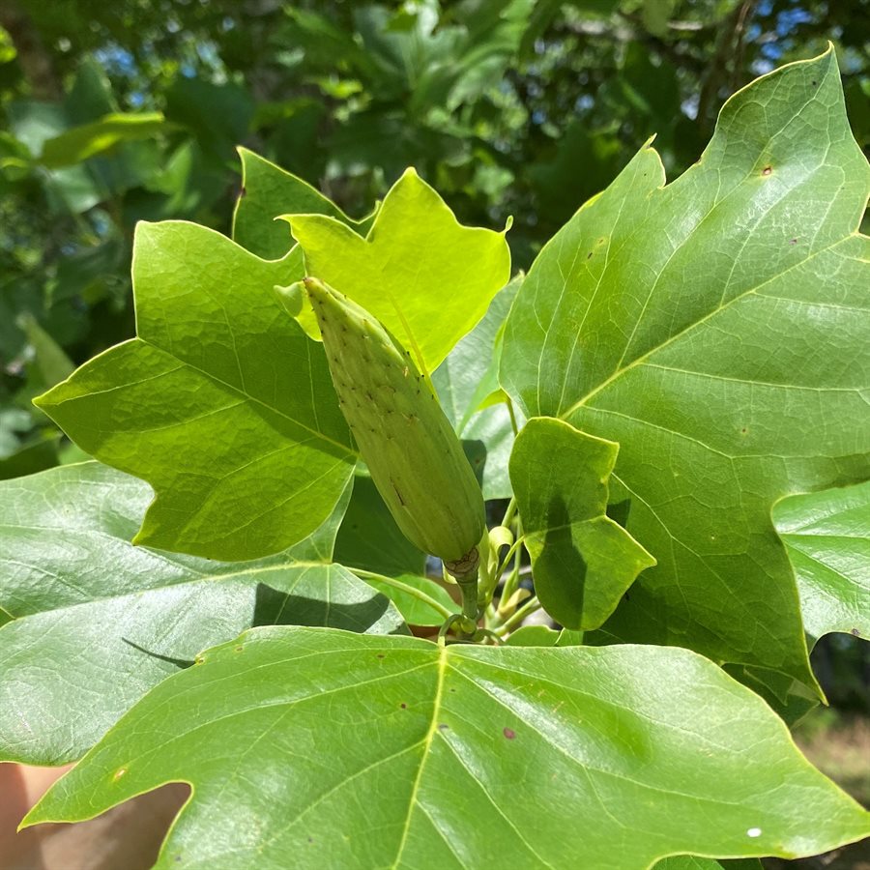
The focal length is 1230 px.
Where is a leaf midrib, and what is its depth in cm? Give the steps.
Location: (248, 397)
Edges: (136, 337), (355, 453)
Span in the image = √((355 − 136)² + (453 − 337)²) = 248 px
True span ≈ 5.0 cm
Distance from the camera = focal length × true span ÷ span in the image = 1230 × 5.0 ÷ 248 = 24.8 cm
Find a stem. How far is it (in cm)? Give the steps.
Location: (405, 590)
Edges: (351, 568), (452, 613)
Span in the image = √((452 − 351)² + (613 − 568)²) = 111 px
True span ≈ 2.4 cm
Distance from the camera = focal length × true span ÷ span in the image = 1230 × 2.4 ÷ 111 = 26.6 cm
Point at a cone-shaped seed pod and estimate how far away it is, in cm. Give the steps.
Location: (401, 432)
Edges: (314, 278), (471, 571)
Span in the image = √((471 − 314)² + (571 − 278)²) = 332 px
True span ≈ 6.1 cm
Distance from the camera = focal length × true span ÷ span in the image = 1230 × 6.1 ÷ 332 = 22.6 cm
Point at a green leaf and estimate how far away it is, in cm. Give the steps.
Location: (213, 401)
Edges: (155, 224), (262, 555)
Span in the image = √((262 − 155)² + (555 − 224)²) = 348 px
True span ≈ 6.8 cm
Distance from the camera = focal length × true span ÷ span in the image = 1230 × 6.8 ÷ 348 = 24.0 cm
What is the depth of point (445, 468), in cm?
23.0
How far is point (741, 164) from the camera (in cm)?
22.4
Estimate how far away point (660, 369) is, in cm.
23.0
